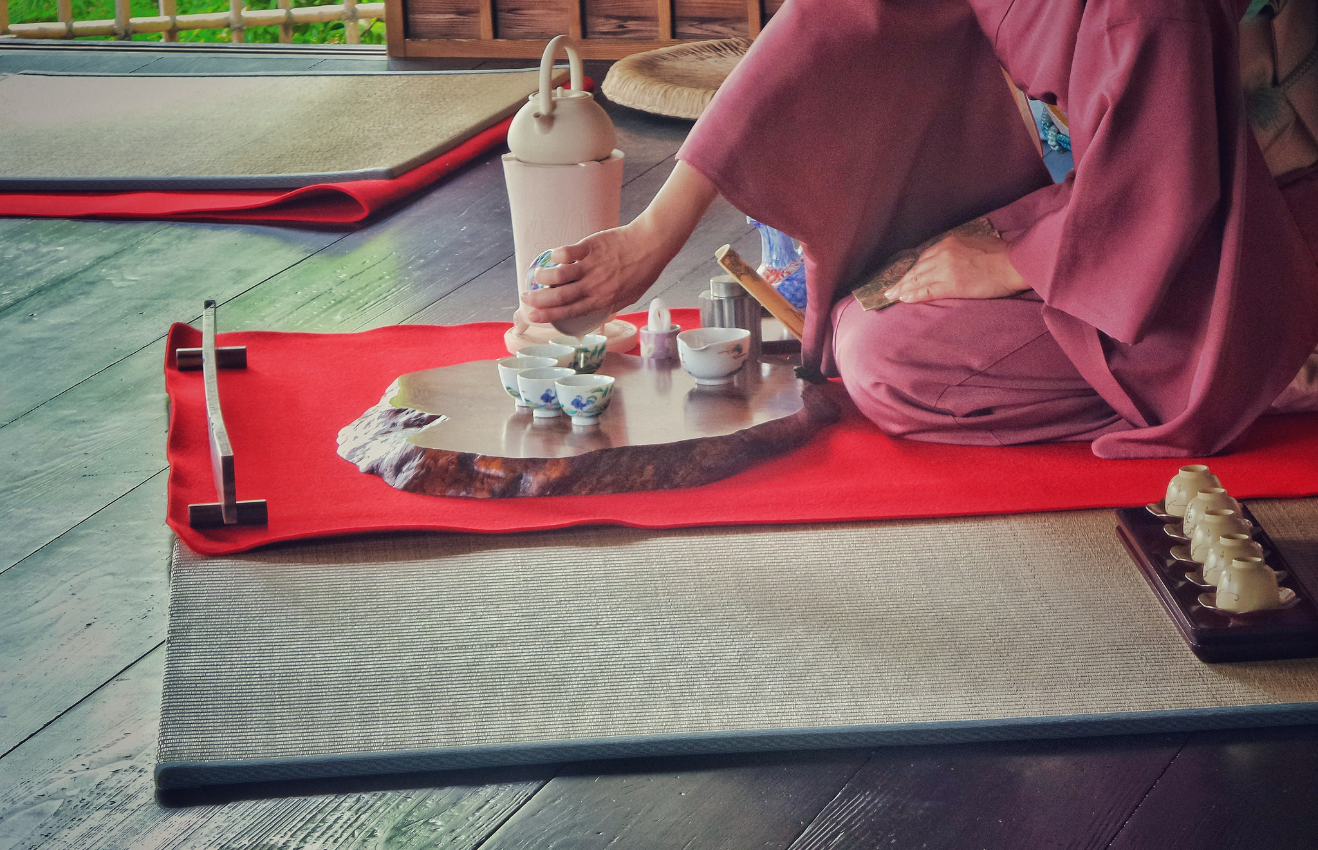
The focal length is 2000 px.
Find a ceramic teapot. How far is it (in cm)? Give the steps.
Location: (560, 119)
Edge pixels: (559, 163), (563, 36)
Size in the image = √((563 − 559)² + (163 − 36)²) = 127 px
Real size ≈ 14.0 cm
Distance from the camera = focal length × real size ÷ size in the image = 2000 × 14.0 ÷ 127 = 220.5 cm
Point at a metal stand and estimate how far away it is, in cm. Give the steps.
Location: (217, 433)
Edge pixels: (207, 301), (228, 525)
Size in the image = √((228 − 207)² + (525 − 301)²) = 225 px
Real size ≈ 21.0 cm
Distance from the camera = focal length × real size ÷ size in the image = 2000 × 21.0 ÷ 225 = 186.7 cm
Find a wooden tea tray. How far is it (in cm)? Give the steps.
Location: (568, 455)
Edge pixels: (339, 443), (837, 415)
Size in the image = √((837 − 339)² + (443 − 415)²) = 499 px
Real size ≈ 50.1 cm
Distance from the camera = focal length × real size ÷ size in the image = 2000 × 50.1 ÷ 499 = 200.8 cm
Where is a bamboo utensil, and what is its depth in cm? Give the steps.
Location: (762, 290)
Edge pixels: (719, 249), (804, 332)
Size in the image = √((804 − 719)² + (332 − 249)²) = 119 px
Real size ≈ 12.8 cm
Distance from the camera = focal length × real size ÷ size in the image = 2000 × 12.8 ÷ 119 = 215.1 cm
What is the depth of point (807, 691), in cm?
164.7
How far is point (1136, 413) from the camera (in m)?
1.972
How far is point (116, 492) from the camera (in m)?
1.999
